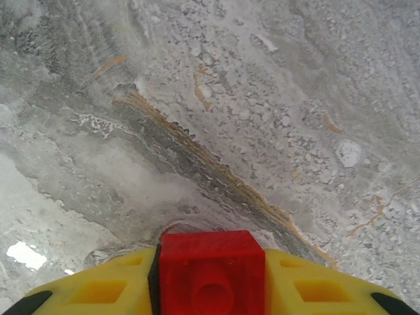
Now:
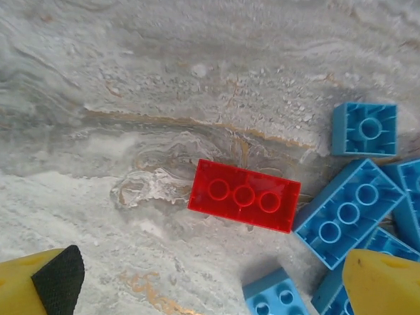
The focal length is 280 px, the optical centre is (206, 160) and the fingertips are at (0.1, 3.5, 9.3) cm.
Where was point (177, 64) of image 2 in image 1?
[326, 121]
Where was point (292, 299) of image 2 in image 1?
out of view
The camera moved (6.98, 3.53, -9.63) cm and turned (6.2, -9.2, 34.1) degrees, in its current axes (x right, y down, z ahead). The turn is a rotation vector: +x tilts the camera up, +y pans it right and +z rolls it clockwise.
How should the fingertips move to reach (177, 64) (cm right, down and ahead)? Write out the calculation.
Same point in image 1: (326, 121)
Lens distortion: small
Without the rotation = (326, 121) rotated by (-6.2, 9.2, -34.1) degrees = (340, 71)
Parallax in x = 340 - 177 = 163 px
Pixels from centre = 340 - 206 = 134 px
Depth = (focal length × move right - pixels from centre × move ahead) / parallax = (280 × 6.98 - 134 × (-9.63)) / 163 = (1954.4 - (-1290.42)) / 163 = 3244.82 / 163 = 19.9 cm
Right of the camera = (x - centre x) × depth / focal length = (177 - 206) × 19.9 / 280 = -2.1 cm
Down from the camera = (y - centre y) × depth / focal length = (64 - 160) × 19.9 / 280 = -6.8 cm
From the fingertips = (right, down, depth) - fingertips = (-2.1, -6.8, 19.9) - (0.1, 3.5, 9.3) = (-2.2, -10.3, 10.6) cm
Between the fingers? no
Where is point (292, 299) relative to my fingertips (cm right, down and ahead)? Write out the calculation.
Same point in image 1: out of view, so can't triangulate
Depth by eye ≈ 16.8 cm
Right of the camera = (x - centre x) × depth / focal length = (292 - 206) × 16.8 / 280 = 5.2 cm
Down from the camera = (y - centre y) × depth / focal length = (299 - 160) × 16.8 / 280 = 8.3 cm
From the fingertips = (right, down, depth) - fingertips = (5.2, 8.3, 16.8) - (0.1, 3.5, 9.3) = (5.1, 4.8, 7.5) cm
Between the fingers? no
